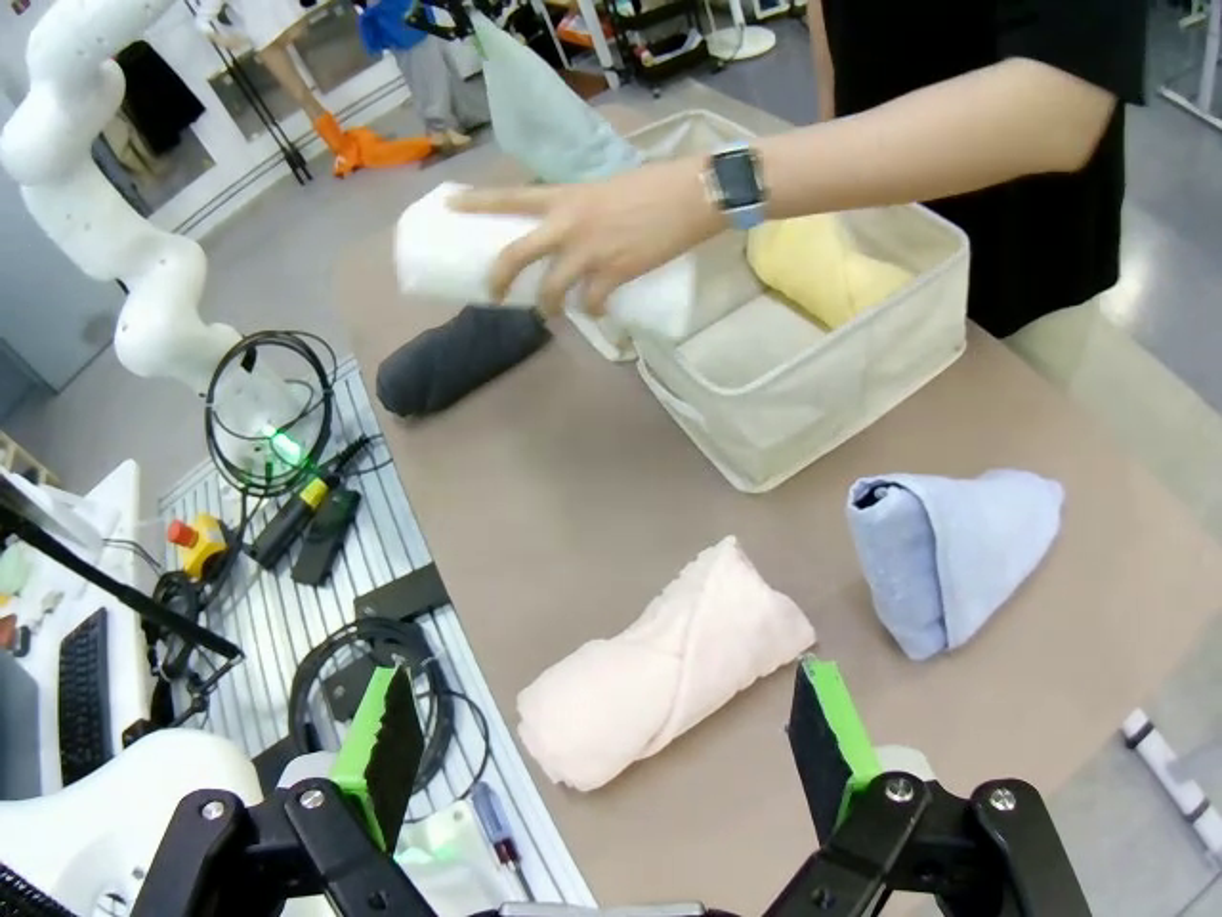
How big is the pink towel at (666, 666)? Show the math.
Physical size ≈ 20.7 cm
Endpoints: (540, 763), (770, 588)
Size in pixels = √((770 − 540)² + (763 − 588)²) = 289 px
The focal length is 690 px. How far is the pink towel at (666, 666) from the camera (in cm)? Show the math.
Distance = focal length × physical size ÷ size in pixels = 690 × 20.7 ÷ 289 = 49.4 cm
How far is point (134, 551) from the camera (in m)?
0.987
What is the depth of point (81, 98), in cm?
52.8
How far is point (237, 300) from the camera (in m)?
3.049
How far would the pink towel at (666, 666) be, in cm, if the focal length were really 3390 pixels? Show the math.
Distance = focal length × physical size ÷ size in pixels = 3390 × 20.7 ÷ 289 = 242.8 cm
